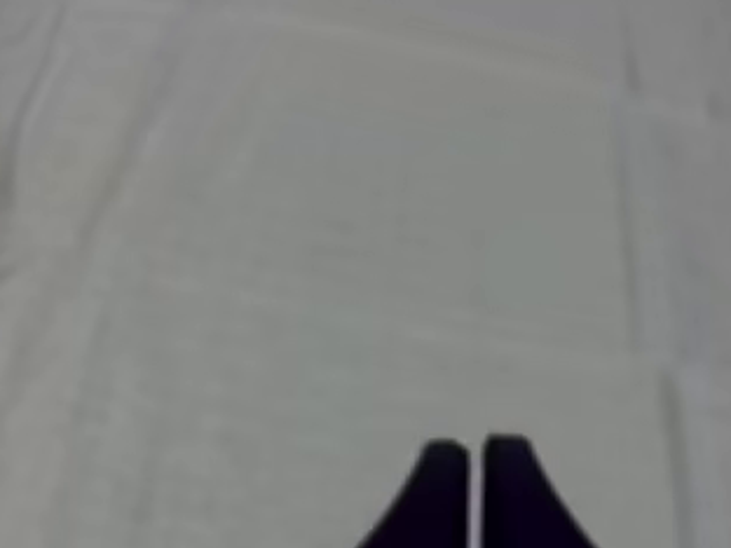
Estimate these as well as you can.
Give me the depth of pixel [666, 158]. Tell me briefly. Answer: It's about 0.431 metres away.
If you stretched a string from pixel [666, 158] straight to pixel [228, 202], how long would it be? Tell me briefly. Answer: Approximately 0.214 metres.
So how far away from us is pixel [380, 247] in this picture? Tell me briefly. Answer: Somewhere near 0.370 metres.
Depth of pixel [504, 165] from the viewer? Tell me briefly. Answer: About 0.413 metres from the camera.
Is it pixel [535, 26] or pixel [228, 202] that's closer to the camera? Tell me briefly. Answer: Pixel [228, 202], it seems.
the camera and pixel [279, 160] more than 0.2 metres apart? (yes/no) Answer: Yes
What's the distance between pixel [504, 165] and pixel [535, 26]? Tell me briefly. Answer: Somewhere around 0.129 metres.
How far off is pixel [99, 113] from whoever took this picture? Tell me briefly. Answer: 0.411 metres from the camera.
